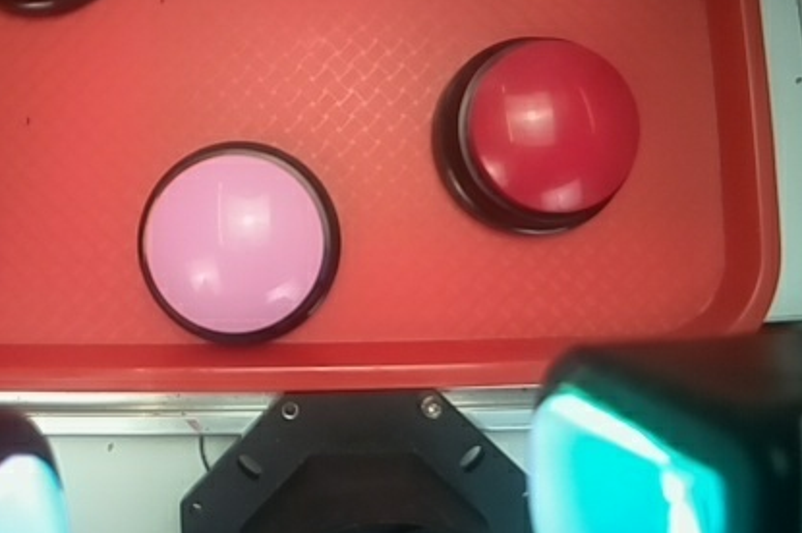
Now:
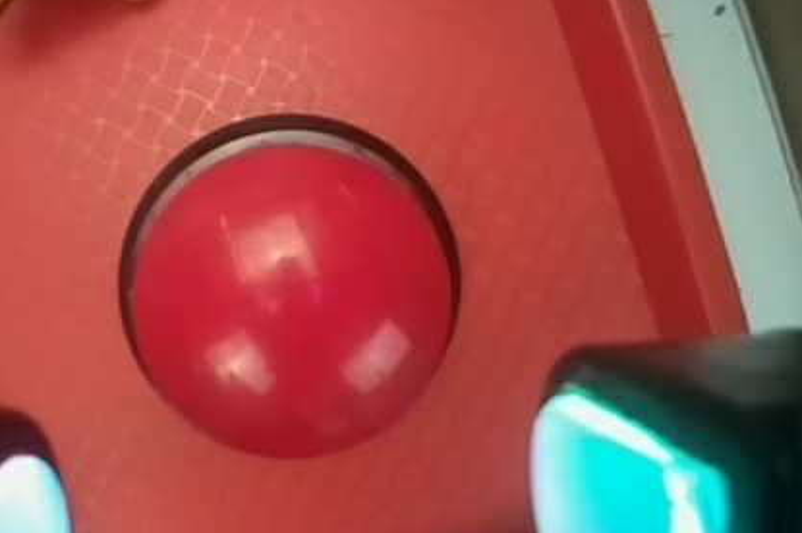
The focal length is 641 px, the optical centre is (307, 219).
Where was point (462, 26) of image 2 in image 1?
[659, 34]
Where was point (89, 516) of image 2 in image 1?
[360, 241]
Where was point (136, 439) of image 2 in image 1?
[406, 202]
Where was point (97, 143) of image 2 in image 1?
[441, 28]
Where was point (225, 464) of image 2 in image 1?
[453, 235]
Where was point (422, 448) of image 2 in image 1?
[570, 265]
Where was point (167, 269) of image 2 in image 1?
[499, 85]
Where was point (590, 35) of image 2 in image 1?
[728, 60]
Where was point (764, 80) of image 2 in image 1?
out of view
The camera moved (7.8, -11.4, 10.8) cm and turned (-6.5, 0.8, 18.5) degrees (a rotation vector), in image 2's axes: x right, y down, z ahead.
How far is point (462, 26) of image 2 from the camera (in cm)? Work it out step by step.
Match in image 1: (659, 34)
Lens distortion: too large to triangulate
Depth ≈ 17.2 cm
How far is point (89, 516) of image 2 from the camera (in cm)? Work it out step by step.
Match in image 1: (360, 241)
Lens distortion: small
Corrected for the turn = (360, 241) rotated by (6.5, -0.8, -18.5) degrees = (344, 153)
Disparity in y = 153 - 516 = -363 px
Pixels from centre = 153 - 219 = -66 px
Depth = (focal length × move down - pixels from centre × move ahead) / disparity = (641 × (-11.4) - (-66) × 10.8) / (-363) = (-7307.4 - (-712.8)) / (-363) = -6594.6 / (-363) = 18.2 cm
